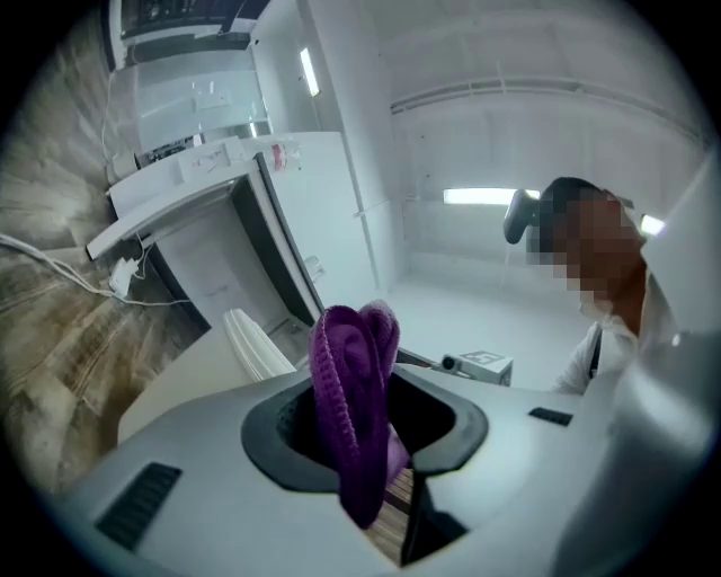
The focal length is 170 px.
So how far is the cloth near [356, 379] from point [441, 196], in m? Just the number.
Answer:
3.054
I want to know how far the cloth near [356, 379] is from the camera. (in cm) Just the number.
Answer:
8.8
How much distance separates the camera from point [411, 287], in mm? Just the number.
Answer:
3006
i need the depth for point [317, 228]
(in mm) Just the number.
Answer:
1704
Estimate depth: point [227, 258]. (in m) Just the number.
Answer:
1.123
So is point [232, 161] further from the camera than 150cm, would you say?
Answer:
No
